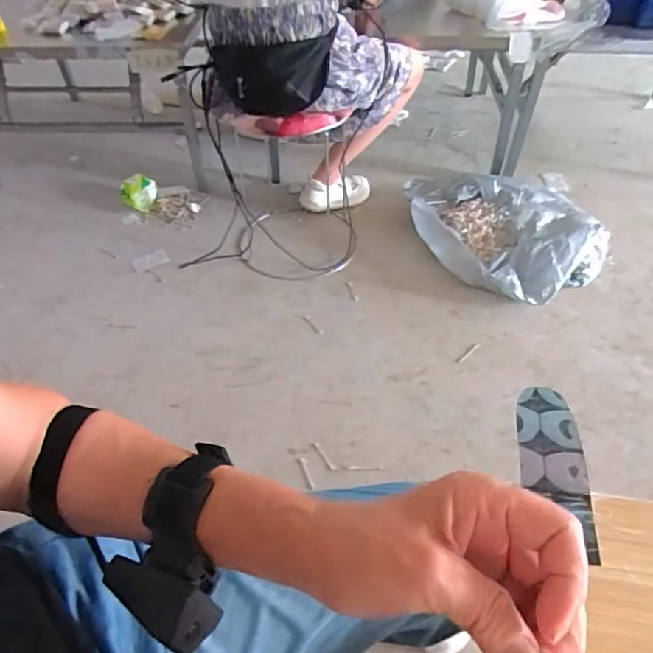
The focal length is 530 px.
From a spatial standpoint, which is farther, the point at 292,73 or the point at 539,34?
the point at 539,34

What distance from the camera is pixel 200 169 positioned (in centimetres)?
184.0

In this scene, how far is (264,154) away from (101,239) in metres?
0.62

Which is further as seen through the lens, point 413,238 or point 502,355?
point 413,238

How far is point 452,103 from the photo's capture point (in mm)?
2122

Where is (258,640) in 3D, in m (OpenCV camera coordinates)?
(-0.051, 0.236, 0.399)

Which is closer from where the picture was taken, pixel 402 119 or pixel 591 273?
pixel 591 273

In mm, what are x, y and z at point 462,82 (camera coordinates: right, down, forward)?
(619, -1112, 2418)

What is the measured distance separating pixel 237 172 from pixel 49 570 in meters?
1.61

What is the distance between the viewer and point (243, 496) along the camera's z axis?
28.3 cm

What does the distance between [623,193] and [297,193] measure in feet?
3.43

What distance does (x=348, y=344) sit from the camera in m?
1.26

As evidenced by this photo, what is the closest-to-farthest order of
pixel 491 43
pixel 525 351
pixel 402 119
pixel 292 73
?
pixel 292 73
pixel 525 351
pixel 491 43
pixel 402 119

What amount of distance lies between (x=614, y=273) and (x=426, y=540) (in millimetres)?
1454

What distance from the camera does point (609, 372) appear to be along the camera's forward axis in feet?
4.00

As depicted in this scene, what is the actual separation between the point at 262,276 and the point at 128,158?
2.884ft

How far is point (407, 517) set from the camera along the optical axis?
0.25m

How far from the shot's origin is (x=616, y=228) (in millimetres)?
1581

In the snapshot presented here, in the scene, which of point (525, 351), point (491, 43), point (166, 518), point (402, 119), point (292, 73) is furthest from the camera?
point (402, 119)

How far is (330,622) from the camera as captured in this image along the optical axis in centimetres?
42.7

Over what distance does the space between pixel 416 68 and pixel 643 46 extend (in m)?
0.65

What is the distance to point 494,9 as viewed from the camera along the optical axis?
144.8cm

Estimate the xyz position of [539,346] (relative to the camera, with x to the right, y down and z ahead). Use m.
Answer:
(0.514, 0.049, 1.280)
